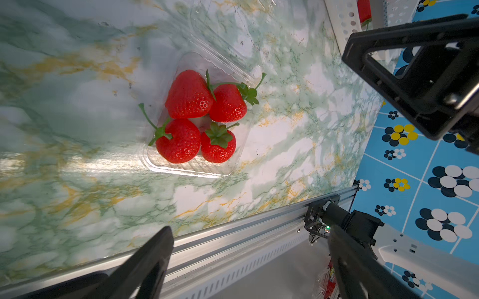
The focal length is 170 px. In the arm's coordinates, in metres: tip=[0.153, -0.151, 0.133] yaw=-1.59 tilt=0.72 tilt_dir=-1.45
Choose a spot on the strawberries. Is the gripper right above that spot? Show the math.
Strawberries: at (189, 96)
Going straight down, the gripper lands at: (180, 165)
Offset right in the image ≈ 0.015 m
Offset up in the image ≈ 0.062 m
Image right, in the arm's axes = (cos(yaw), sin(yaw)) = (cos(-1.59), sin(-1.59)) = (-0.019, -1.000)
Image up, in the arm's axes = (-sin(yaw), cos(yaw)) = (1.000, -0.019)
Move = offset right * image right + offset up * image up = 0.015 * (-0.019, -1.000) + 0.062 * (1.000, -0.019) = (0.062, -0.016) m
Goal = tip + move = (0.153, -0.151) + (0.062, -0.016) = (0.215, -0.167) m
Length of the move = sqrt(0.062^2 + (-0.016)^2) = 0.064 m
Lined up (within 0.02 m)? 0.064 >= 0.02, so no
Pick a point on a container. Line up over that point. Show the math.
Container: at (191, 170)
Going straight down, the gripper lands at: (180, 165)
Offset right in the image ≈ 0.018 m
Offset up in the image ≈ -0.022 m
Image right, in the arm's axes = (cos(yaw), sin(yaw)) = (cos(-1.59), sin(-1.59)) = (-0.019, -1.000)
Image up, in the arm's axes = (-sin(yaw), cos(yaw)) = (1.000, -0.019)
Move = offset right * image right + offset up * image up = 0.018 * (-0.019, -1.000) + (-0.022) * (1.000, -0.019) = (-0.022, -0.018) m
Goal = tip + move = (0.153, -0.151) + (-0.022, -0.018) = (0.131, -0.169) m
Length of the move = sqrt((-0.022)^2 + (-0.018)^2) = 0.028 m
Lined up to begin with (within 0.02 m)? 0.028 >= 0.02, so no
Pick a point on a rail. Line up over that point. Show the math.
Rail: at (233, 232)
Going straight down, the gripper lands at: (180, 165)
Offset right in the image ≈ 0.073 m
Offset up in the image ≈ -0.157 m
Image right, in the arm's axes = (cos(yaw), sin(yaw)) = (cos(-1.59), sin(-1.59)) = (-0.019, -1.000)
Image up, in the arm's axes = (-sin(yaw), cos(yaw)) = (1.000, -0.019)
Move = offset right * image right + offset up * image up = 0.073 * (-0.019, -1.000) + (-0.157) * (1.000, -0.019) = (-0.158, -0.070) m
Goal = tip + move = (0.153, -0.151) + (-0.158, -0.070) = (-0.005, -0.221) m
Length of the move = sqrt((-0.158)^2 + (-0.070)^2) = 0.173 m
Lined up to begin with (within 0.02 m)? 0.173 >= 0.02, so no
